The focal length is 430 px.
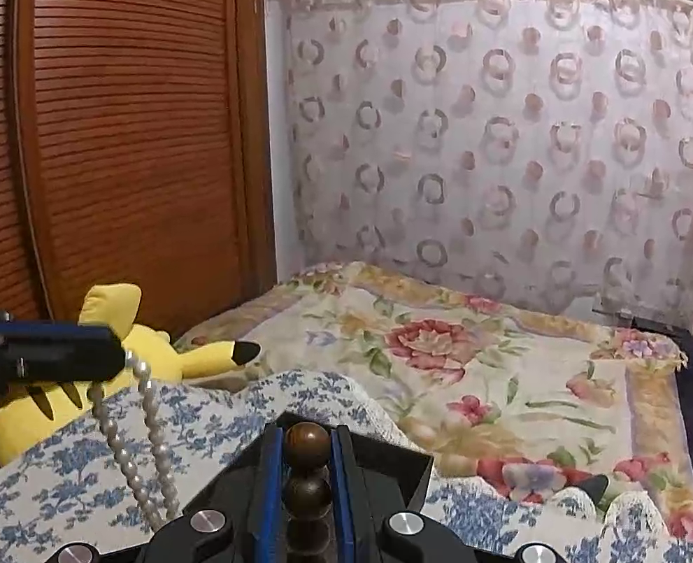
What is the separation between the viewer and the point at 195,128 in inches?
44.46

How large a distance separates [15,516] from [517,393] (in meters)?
0.968

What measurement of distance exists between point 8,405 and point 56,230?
423 mm

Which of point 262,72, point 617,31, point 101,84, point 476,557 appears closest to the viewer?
point 476,557

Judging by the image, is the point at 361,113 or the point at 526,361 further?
the point at 361,113

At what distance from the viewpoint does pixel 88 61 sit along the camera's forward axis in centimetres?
76.2

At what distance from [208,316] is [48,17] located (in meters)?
0.982

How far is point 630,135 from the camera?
5.097 feet

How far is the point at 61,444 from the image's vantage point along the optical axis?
35.6 cm

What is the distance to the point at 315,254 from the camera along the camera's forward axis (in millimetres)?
2444

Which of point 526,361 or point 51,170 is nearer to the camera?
point 51,170

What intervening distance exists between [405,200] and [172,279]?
52.13 inches

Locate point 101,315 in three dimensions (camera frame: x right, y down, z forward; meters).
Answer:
(-0.405, 0.047, 0.631)

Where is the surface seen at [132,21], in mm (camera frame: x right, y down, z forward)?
(-509, -677, 843)

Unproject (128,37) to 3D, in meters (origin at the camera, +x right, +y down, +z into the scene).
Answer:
(-0.515, -0.628, 0.847)

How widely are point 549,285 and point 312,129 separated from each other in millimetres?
1446

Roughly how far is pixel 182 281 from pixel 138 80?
583 mm

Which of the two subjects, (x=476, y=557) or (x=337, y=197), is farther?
(x=337, y=197)

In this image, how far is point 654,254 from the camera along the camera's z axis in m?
1.635

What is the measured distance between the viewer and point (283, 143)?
7.496 ft

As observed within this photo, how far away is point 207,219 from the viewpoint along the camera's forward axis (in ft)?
4.059

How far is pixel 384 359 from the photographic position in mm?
1061

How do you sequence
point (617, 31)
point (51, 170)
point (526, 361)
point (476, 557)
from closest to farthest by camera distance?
point (476, 557) → point (51, 170) → point (526, 361) → point (617, 31)
